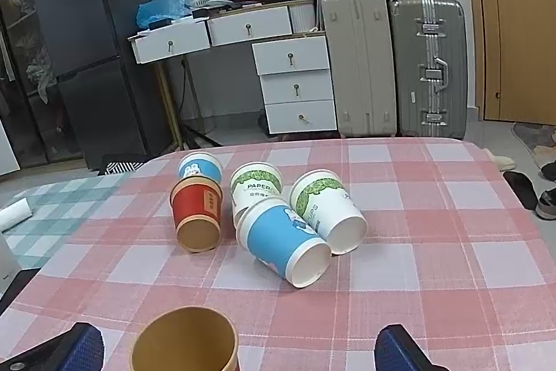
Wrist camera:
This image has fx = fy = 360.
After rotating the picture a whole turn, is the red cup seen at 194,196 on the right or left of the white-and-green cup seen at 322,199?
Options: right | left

left

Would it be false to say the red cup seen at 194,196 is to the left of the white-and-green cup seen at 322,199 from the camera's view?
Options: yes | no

no

